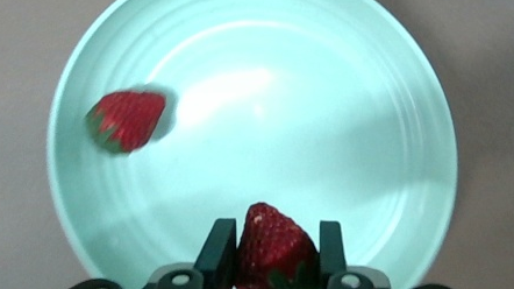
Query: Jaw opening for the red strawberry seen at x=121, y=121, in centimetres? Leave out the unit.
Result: 3.2
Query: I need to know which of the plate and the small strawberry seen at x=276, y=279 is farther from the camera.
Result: plate
